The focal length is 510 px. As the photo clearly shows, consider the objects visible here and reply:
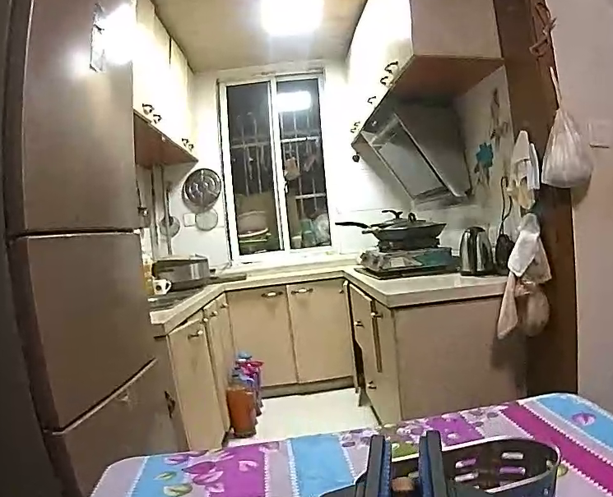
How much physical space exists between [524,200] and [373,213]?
2.02 metres

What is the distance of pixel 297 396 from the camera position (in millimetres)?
3234

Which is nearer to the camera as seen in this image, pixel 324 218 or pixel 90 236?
pixel 90 236

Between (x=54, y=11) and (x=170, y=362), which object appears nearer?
(x=54, y=11)

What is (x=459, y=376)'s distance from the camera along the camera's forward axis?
5.804ft

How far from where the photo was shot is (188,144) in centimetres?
319.7

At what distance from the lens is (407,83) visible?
2.10 meters

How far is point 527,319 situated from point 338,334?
1.77 metres

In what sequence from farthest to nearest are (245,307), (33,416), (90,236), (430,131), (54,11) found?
(245,307) > (430,131) > (90,236) > (54,11) > (33,416)

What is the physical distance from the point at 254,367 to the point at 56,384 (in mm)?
2269

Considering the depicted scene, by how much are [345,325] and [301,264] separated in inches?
21.77

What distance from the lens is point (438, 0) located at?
68.53 inches

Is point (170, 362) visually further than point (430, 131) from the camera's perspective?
No

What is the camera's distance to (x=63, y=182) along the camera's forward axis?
3.042 feet

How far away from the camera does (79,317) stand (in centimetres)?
94.1

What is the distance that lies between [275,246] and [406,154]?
4.679 ft

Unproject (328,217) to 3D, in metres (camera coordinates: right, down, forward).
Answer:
(0.163, -0.234, 3.808)

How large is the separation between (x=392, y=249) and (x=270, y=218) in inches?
58.45

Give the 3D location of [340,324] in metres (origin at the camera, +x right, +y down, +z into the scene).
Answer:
(0.213, 0.487, 3.209)

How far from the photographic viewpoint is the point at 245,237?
376.4 cm

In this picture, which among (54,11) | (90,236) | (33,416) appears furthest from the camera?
(90,236)

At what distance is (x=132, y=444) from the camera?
1053mm

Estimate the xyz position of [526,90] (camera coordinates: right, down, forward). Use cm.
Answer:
(74.3, -57.8, 160.8)
